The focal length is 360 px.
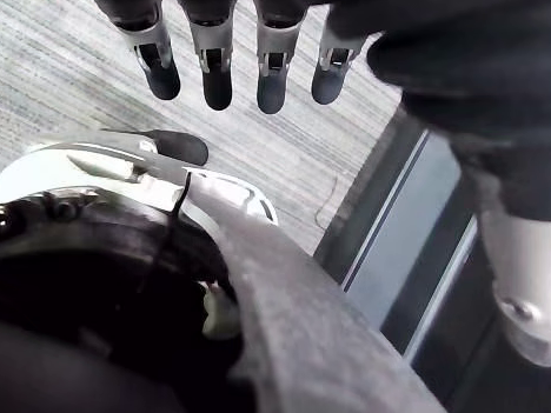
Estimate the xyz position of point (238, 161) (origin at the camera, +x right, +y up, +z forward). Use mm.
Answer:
(-66, 80, 627)

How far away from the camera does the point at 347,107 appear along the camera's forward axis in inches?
26.75

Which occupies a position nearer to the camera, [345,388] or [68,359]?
[68,359]

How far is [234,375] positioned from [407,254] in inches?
22.41

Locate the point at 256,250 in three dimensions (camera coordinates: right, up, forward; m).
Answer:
(-0.008, -0.018, 0.149)

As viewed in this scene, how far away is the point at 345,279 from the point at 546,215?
0.54 meters

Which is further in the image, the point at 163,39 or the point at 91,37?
the point at 91,37

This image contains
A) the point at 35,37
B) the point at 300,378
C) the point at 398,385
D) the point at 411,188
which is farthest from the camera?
the point at 411,188

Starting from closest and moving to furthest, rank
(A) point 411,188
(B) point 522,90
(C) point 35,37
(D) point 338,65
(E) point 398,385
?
1. (B) point 522,90
2. (E) point 398,385
3. (D) point 338,65
4. (C) point 35,37
5. (A) point 411,188

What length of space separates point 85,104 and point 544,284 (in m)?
0.59

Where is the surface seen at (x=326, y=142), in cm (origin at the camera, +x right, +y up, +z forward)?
(9.7, 12.1, 67.8)

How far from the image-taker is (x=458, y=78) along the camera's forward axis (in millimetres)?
62

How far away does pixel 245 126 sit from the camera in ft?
2.03

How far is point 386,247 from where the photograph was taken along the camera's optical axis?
0.61 m

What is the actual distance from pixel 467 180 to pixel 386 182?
1.868 feet

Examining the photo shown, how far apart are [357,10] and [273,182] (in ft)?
1.94

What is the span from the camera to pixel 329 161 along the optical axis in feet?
2.25

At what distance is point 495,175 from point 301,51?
24.19 inches

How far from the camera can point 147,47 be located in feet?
0.42

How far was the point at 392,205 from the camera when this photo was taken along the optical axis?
604 millimetres

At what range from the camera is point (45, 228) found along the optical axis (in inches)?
7.68

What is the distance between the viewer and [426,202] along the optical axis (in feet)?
2.05

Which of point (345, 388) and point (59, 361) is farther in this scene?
point (345, 388)
